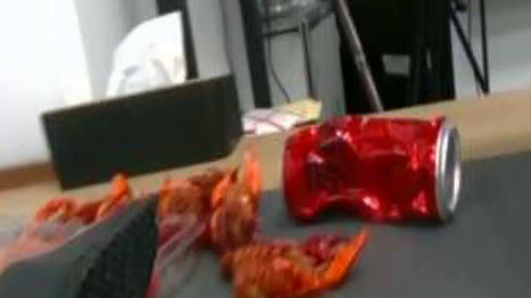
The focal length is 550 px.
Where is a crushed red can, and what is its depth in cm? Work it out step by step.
Pixel: (388, 170)
Edges: (283, 168), (459, 168)
Size in the image = 459 - 283 = 176 px
True size ≈ 14.4 cm
Distance = focal length × true size / size in the image = 550 × 14.4 / 176 = 45.0 cm
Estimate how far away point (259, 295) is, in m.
0.345
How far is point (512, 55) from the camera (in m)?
2.668
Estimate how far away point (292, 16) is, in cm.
191.8
